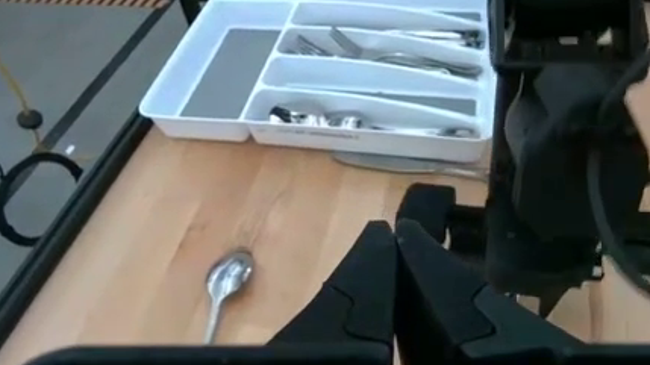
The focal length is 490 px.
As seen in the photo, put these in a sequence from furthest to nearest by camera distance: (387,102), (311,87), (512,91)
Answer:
(311,87) → (387,102) → (512,91)

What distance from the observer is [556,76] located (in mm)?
233

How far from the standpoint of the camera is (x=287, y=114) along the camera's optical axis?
0.53 meters

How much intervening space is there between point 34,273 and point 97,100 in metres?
1.68

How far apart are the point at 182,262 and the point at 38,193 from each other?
1.43 metres

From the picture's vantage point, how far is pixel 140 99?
6.424ft

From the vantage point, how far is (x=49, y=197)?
163.8 cm

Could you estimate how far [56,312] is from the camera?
0.46 metres

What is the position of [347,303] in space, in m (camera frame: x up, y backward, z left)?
(-0.017, -0.068, -0.003)

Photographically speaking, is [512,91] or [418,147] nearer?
[512,91]

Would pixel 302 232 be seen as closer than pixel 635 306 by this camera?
No

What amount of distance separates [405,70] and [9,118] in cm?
195.3

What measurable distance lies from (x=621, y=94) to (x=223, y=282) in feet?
1.15

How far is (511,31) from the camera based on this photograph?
0.877 feet

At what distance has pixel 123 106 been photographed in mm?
1935

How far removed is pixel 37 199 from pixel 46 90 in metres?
0.66

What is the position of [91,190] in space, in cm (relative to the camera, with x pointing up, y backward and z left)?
(-0.7, -53.5, 24.8)

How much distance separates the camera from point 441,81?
0.56m

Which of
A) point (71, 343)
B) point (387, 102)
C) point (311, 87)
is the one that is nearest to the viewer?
point (71, 343)

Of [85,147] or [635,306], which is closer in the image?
[635,306]

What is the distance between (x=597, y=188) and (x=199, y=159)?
0.43 meters

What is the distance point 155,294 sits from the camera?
45.8cm

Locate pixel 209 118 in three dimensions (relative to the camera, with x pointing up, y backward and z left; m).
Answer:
(0.069, -0.532, 0.123)
